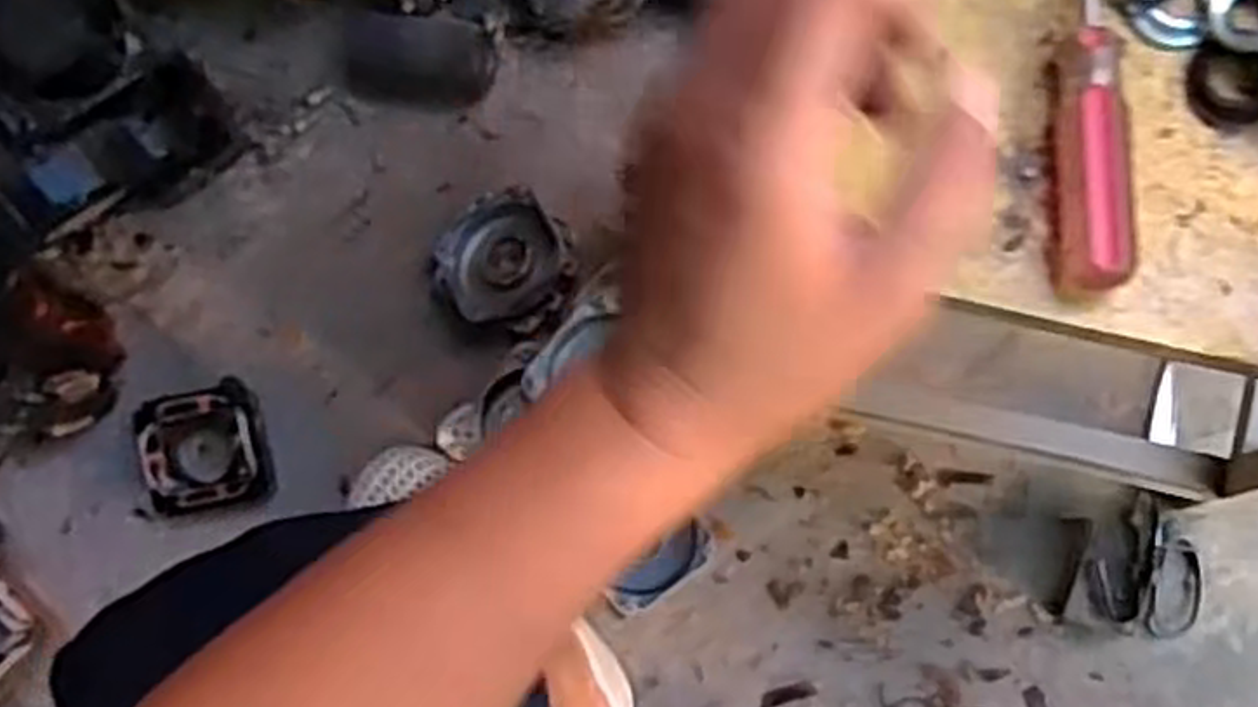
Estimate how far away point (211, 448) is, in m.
0.839
